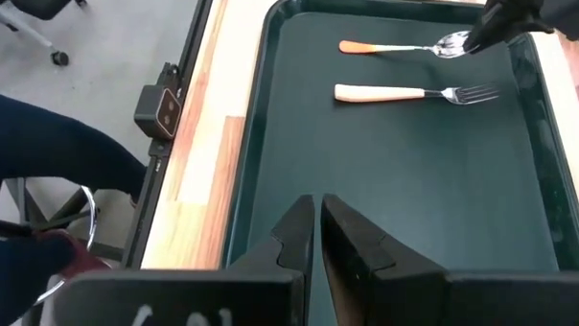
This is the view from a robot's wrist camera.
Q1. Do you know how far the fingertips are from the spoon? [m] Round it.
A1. approx 0.41 m

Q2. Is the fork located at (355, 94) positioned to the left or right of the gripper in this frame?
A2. Right!

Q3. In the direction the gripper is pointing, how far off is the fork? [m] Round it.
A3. That'd be 0.29 m.

